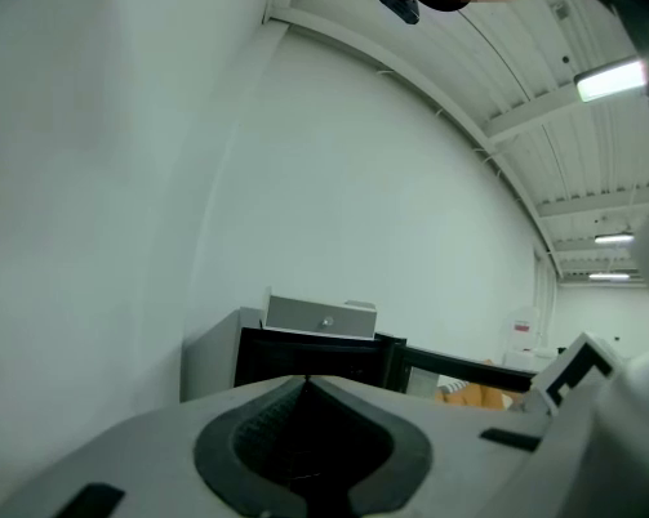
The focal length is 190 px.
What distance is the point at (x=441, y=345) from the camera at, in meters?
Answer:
roughly 1.090m
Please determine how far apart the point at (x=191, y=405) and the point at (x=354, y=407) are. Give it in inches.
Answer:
roughly 2.6in
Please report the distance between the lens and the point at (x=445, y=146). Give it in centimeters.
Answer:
roughly 141.1cm
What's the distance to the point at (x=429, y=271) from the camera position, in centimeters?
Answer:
roughly 108.1cm
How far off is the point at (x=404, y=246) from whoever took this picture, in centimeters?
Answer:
roughly 100.9cm
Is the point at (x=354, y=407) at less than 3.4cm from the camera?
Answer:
no
